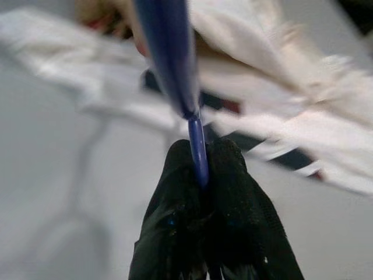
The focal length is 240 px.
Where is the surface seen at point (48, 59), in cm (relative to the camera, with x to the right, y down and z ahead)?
(-11.0, -6.2, 18.7)

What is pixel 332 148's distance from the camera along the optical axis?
0.28m

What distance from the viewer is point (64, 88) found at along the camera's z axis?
184 millimetres

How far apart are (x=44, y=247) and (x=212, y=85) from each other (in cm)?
18.9

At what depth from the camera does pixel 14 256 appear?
0.438ft

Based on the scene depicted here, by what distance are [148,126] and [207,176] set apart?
13.9 cm

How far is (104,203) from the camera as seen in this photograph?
0.16 m

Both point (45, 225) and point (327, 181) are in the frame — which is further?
point (327, 181)

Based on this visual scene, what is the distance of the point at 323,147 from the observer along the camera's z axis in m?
0.28

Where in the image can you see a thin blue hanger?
(169, 52)

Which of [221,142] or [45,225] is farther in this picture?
[45,225]

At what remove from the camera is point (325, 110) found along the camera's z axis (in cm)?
30.0

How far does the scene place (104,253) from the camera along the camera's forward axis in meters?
0.15

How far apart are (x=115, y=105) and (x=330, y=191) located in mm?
253

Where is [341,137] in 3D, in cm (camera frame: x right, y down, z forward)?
(19.5, 0.1, 29.7)

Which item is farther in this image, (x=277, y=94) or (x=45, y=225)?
(x=277, y=94)

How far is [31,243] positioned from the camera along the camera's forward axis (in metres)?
0.14

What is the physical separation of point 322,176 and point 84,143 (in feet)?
0.83
